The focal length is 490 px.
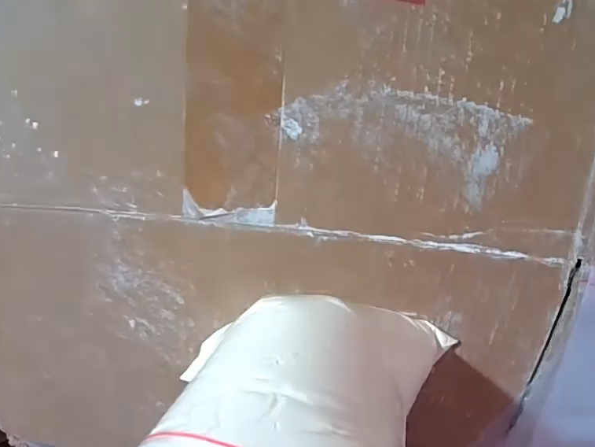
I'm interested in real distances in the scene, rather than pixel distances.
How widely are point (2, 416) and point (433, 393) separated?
1.274ft

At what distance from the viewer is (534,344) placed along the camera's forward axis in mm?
314

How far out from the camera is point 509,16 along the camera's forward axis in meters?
0.237

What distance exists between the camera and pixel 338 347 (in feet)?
0.780

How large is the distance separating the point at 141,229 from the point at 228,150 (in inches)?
2.99

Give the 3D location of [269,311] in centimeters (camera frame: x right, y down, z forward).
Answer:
(-1.5, 4.8, 26.2)

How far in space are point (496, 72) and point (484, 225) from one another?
93 millimetres

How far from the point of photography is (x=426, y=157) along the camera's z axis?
270mm

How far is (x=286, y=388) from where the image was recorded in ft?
0.660

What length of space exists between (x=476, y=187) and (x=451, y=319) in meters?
0.091

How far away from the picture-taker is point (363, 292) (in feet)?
0.991

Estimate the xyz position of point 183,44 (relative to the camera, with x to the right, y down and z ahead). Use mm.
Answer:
(-61, -101, 252)

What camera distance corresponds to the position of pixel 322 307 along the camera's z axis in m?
0.262

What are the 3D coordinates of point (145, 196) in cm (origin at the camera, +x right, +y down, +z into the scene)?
(-9.0, -1.7, 28.1)

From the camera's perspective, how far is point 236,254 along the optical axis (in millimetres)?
298

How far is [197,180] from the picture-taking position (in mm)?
278
